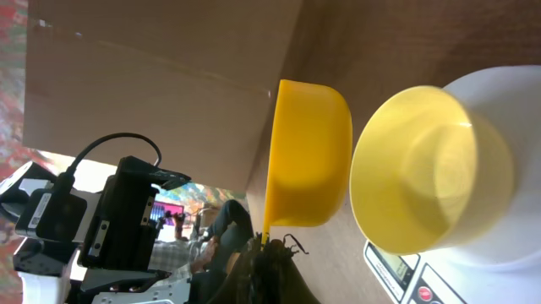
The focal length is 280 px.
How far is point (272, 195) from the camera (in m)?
0.095
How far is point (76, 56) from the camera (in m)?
0.819
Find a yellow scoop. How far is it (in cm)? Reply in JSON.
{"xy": [310, 142], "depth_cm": 9.6}
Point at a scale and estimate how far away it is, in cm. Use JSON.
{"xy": [483, 271], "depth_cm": 18.1}
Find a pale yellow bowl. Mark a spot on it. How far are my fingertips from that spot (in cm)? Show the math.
Where the fingertips would meet: pixel (267, 252), depth ≈ 9.5 cm
Pale yellow bowl: pixel (431, 180), depth ≈ 21.8 cm
Ahead = object depth - fingertip depth = 21.8 - 9.5 = 12.3 cm
Right of the fingertips ≈ 13.1 cm
Down from the fingertips ≈ -1.2 cm
Straight-line distance = √(ahead² + right² + down²) = √(12.3² + 13.1² + (-1.2)²) = 18.0 cm
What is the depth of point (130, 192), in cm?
31.1
